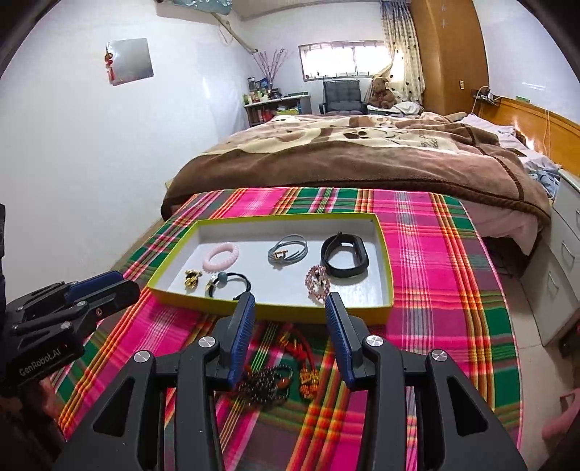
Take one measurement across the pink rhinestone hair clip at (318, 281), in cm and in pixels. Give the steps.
True span ≈ 3.1 cm
Endpoints: (311, 295), (326, 270)
Apparent span = √((326 - 311)² + (295 - 270)²) = 29 px
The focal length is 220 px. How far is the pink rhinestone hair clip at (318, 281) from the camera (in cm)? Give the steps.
Distance = focal length · true span / apparent span = 220 · 3.1 / 29 = 23.5 cm
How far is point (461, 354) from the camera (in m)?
0.141
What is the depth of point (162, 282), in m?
0.266
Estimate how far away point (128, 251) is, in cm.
125.8
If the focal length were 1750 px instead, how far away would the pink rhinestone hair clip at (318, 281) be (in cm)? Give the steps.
Distance = focal length · true span / apparent span = 1750 · 3.1 / 29 = 187.1 cm
